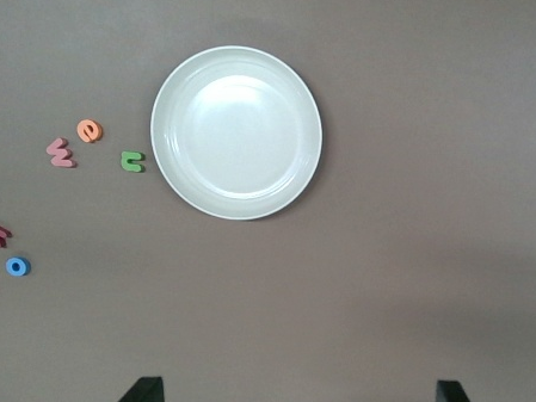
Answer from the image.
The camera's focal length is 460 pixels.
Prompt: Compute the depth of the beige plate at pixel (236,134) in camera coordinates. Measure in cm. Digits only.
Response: 55.4

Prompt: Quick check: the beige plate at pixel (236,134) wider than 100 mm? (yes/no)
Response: yes

